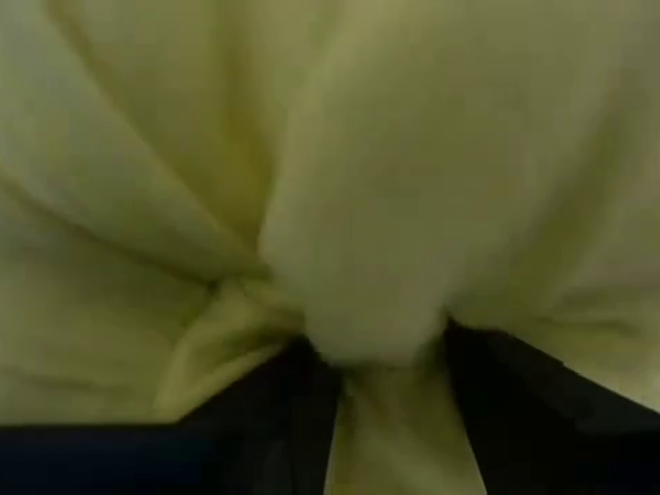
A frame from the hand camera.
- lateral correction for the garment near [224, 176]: left
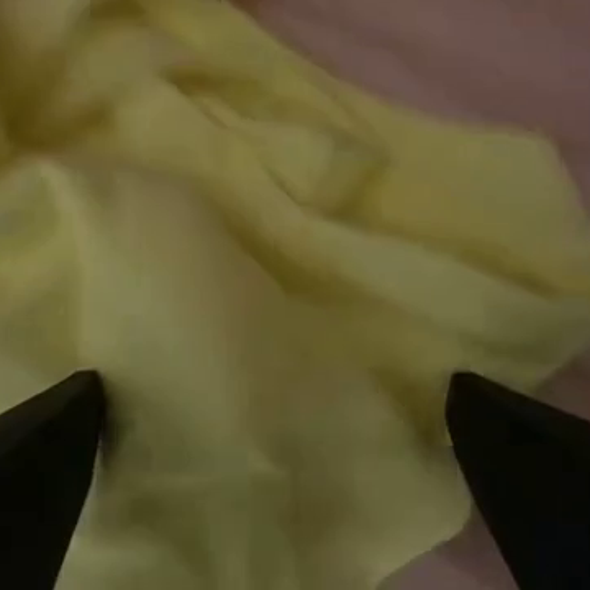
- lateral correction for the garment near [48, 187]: left
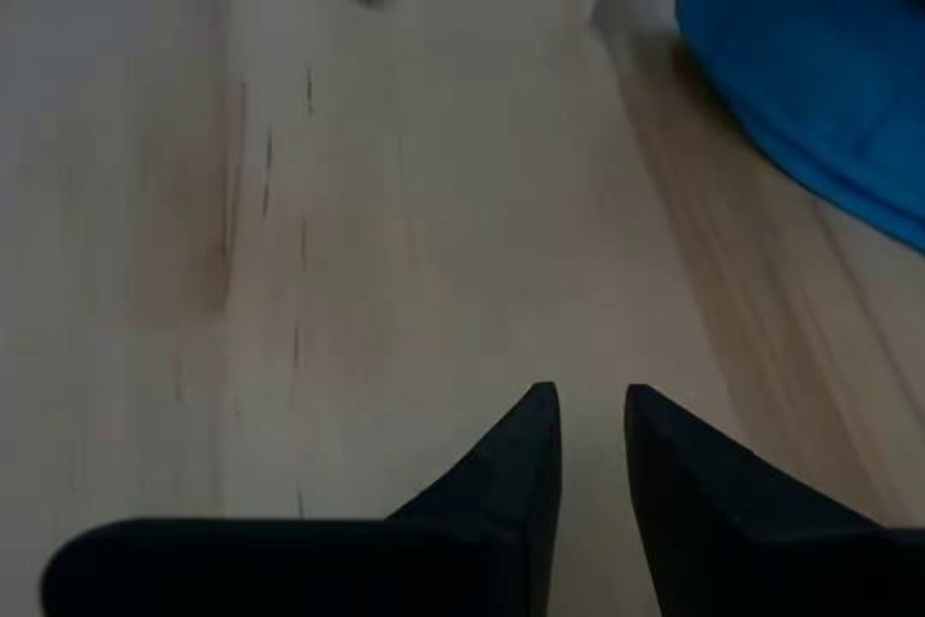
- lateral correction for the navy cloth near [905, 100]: right
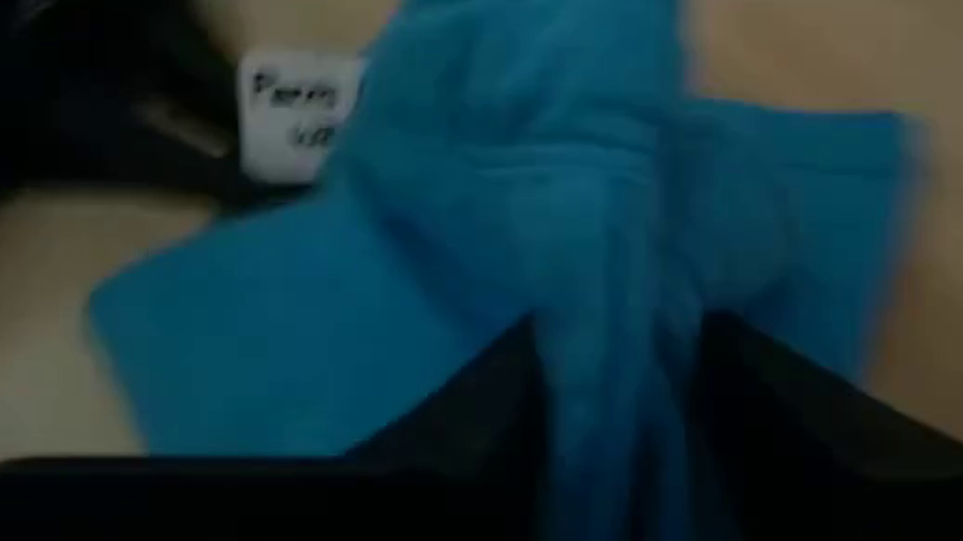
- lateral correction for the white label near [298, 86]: left
